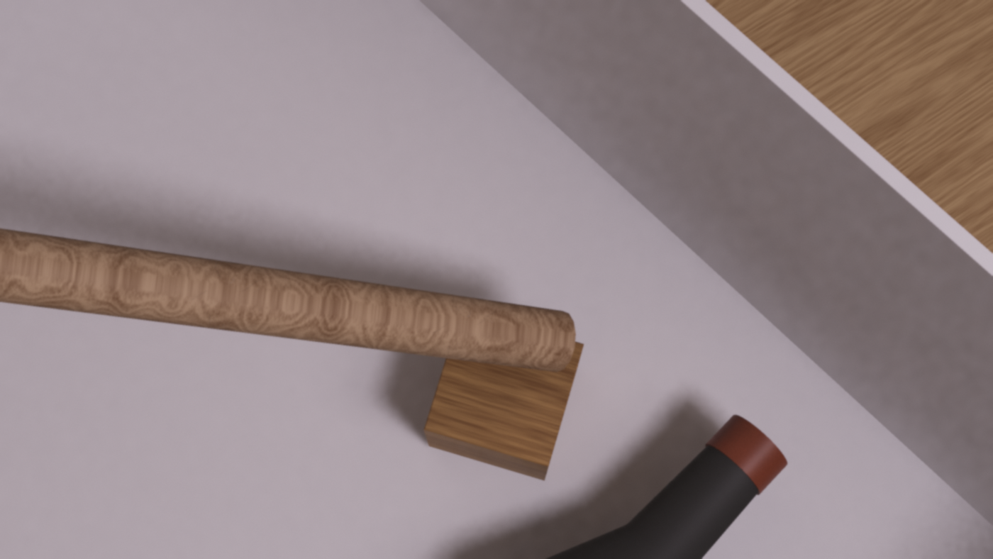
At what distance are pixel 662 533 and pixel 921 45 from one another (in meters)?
0.272

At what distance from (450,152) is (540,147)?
0.041 m

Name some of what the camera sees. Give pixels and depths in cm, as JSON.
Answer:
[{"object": "cube", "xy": [501, 413], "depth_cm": 65.6}]

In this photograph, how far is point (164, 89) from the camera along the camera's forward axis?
2.439ft

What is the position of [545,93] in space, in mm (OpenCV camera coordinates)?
(22, -83, 714)

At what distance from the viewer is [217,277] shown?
0.573m

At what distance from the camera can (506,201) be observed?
73.1 cm

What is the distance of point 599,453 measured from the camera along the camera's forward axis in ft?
2.312

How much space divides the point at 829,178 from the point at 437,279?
0.760 feet

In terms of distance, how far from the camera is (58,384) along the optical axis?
71.2 centimetres

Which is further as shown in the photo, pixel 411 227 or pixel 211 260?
pixel 411 227

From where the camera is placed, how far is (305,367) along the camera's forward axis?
713mm

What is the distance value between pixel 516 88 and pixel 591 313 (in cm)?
11.1

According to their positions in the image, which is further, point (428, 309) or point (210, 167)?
point (210, 167)

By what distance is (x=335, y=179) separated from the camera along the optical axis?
28.88 inches

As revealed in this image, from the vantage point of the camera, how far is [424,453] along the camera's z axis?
705mm

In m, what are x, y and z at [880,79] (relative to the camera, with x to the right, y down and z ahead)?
(0.178, -0.093, 0.748)

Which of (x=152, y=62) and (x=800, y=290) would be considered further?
(x=152, y=62)
